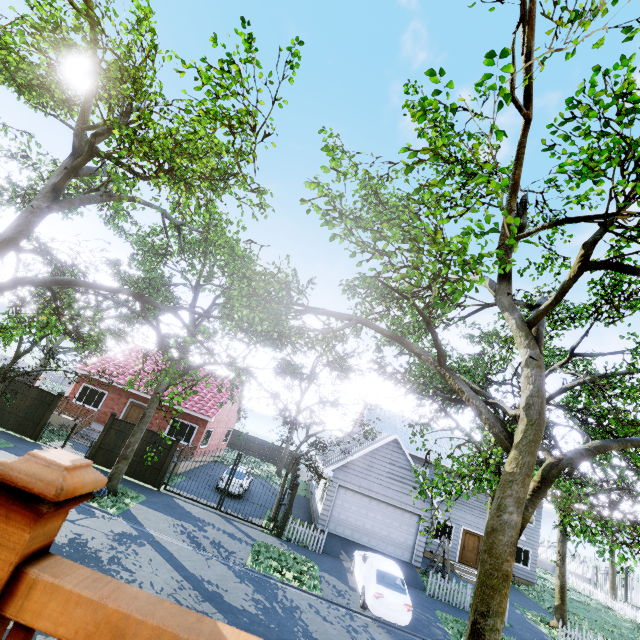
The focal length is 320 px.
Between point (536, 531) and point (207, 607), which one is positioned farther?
point (536, 531)

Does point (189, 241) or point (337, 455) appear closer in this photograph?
point (189, 241)

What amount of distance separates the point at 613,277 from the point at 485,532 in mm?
9464

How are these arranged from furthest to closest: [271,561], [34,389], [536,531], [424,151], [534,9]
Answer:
1. [536,531]
2. [34,389]
3. [271,561]
4. [534,9]
5. [424,151]

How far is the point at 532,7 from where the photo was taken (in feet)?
18.0

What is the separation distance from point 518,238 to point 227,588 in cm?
1317

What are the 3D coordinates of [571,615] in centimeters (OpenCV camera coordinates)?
(1553, 1825, 1977)

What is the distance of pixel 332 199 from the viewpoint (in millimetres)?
4504

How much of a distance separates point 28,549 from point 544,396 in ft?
23.0

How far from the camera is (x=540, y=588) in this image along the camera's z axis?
24.8 metres

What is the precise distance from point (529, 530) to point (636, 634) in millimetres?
8094

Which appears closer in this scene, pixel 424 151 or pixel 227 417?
pixel 424 151

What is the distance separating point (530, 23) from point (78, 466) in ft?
28.1

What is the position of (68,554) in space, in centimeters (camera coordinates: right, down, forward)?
(-711, 663, 905)

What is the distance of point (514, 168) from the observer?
7.02 metres

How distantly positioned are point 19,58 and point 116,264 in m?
6.96

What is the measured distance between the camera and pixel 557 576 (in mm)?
17891

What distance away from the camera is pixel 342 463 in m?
18.6

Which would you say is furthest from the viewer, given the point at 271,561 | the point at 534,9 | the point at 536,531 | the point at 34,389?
the point at 536,531

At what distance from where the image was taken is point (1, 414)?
55.8ft

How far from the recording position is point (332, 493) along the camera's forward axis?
60.2ft

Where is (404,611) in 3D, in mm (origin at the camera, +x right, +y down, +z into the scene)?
(3033, 10462, 11484)

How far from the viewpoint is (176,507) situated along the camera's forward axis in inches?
590
